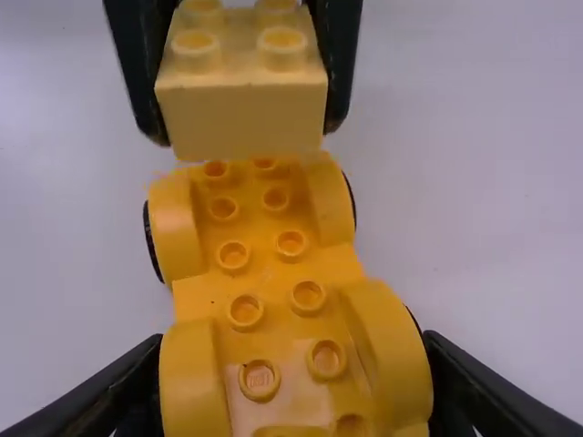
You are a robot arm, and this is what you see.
The pale yellow brick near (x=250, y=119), left or right of the fingertips, and how much? Roughly is fine. Answer: Left 1 cm.
Relative to the claw's center line in the wrist camera, how far up or down is the pale yellow brick? Roughly is fine. Answer: Up 6 cm.
State the lateral offset of the round studs with respect to the gripper tips. Roughly is fine. Answer: Left 1 cm.
Let me know the depth of the round studs. Roughly is fine. Answer: 9 cm.
